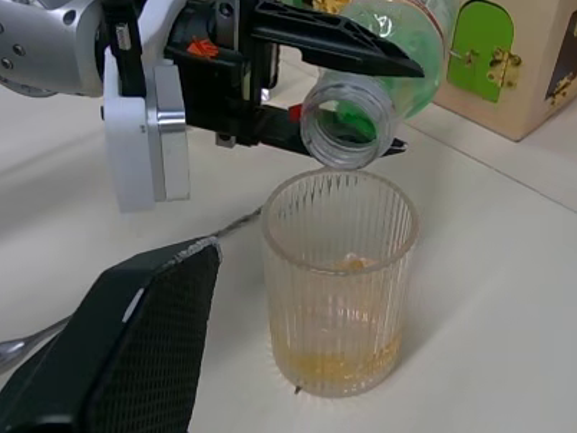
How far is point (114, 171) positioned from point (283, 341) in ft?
0.36

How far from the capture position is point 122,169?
0.694 feet

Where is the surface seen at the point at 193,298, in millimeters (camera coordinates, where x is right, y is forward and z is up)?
(-15, 92, -13)

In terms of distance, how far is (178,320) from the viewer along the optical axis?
0.08 m

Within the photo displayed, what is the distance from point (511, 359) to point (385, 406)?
7.3 centimetres

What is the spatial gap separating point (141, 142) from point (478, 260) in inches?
8.70

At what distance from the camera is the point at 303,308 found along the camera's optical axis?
23.5 cm

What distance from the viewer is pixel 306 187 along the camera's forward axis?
9.90 inches

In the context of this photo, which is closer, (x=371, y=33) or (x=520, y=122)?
(x=371, y=33)

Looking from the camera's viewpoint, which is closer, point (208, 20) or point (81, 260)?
point (208, 20)

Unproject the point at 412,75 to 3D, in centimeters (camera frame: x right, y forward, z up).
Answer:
(5.7, 25.2, 6.5)

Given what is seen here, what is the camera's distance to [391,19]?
27.4 centimetres

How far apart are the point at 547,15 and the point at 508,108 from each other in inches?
3.00

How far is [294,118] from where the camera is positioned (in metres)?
0.29

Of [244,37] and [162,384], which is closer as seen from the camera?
[162,384]

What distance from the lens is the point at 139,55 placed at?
0.21m

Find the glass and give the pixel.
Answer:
(333, 281)

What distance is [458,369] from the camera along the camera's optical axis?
0.931ft
